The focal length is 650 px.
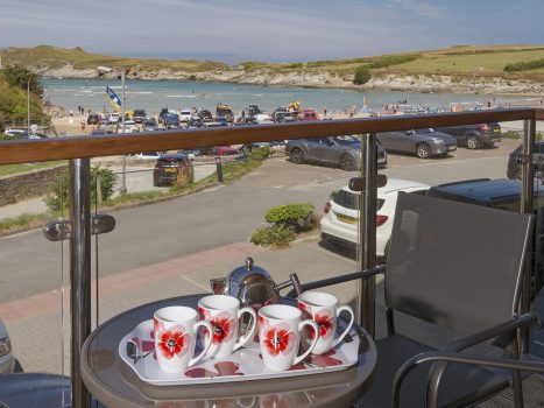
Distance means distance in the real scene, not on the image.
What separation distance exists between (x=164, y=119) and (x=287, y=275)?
178ft

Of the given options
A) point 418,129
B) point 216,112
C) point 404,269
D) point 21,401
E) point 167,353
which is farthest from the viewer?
point 216,112

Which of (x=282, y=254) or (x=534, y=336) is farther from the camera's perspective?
(x=534, y=336)

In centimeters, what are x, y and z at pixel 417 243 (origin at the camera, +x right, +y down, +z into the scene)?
(48, 13, 215)

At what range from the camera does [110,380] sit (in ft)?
3.95

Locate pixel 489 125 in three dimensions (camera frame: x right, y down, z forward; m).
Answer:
(0.98, -0.35, 2.96)

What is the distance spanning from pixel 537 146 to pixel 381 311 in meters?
1.26

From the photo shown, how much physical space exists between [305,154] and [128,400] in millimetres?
1401

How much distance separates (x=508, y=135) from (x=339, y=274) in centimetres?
127

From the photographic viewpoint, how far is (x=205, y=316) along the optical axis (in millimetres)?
1247

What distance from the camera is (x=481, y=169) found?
3017 millimetres

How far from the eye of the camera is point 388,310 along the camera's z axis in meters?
2.26

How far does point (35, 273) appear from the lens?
169 centimetres

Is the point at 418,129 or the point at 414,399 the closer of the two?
the point at 414,399

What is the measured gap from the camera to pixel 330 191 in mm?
2432

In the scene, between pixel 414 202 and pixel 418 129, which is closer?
pixel 414 202

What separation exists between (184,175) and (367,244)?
2.69 feet

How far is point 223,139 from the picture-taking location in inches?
78.1

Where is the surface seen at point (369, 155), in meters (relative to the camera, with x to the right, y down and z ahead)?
(0.37, -0.18, 2.46)

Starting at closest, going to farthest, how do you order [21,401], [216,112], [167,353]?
1. [167,353]
2. [21,401]
3. [216,112]

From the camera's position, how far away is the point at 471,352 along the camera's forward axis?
1626 millimetres

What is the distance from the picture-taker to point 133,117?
180 ft

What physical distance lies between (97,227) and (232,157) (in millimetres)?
554
